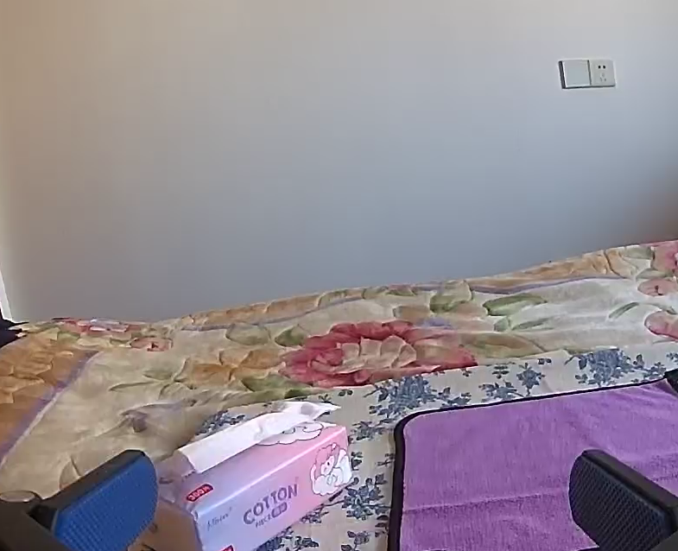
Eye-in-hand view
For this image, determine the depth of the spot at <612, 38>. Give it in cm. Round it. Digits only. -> 168
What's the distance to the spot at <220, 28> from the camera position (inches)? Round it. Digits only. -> 68
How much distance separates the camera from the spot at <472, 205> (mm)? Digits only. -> 1800
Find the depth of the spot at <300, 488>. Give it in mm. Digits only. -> 440
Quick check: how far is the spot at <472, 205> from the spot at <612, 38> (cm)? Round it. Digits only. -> 67
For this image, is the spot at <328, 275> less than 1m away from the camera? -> No.
